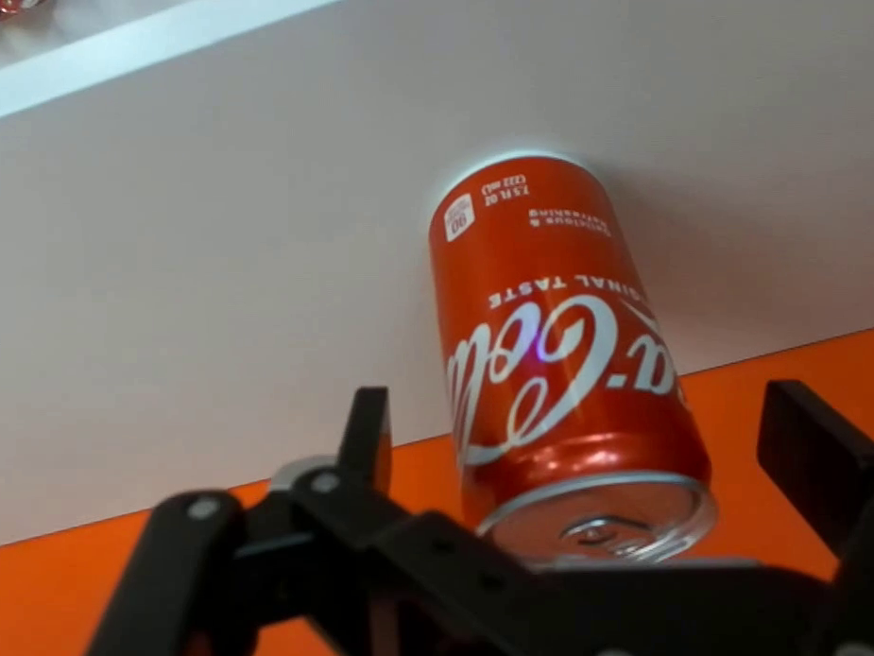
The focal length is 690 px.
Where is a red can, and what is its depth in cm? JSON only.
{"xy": [554, 246], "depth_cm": 17.1}
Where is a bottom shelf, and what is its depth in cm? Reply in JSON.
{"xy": [166, 256], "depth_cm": 21.2}
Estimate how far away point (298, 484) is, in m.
0.113
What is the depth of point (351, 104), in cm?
18.0
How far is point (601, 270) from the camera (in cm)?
16.8
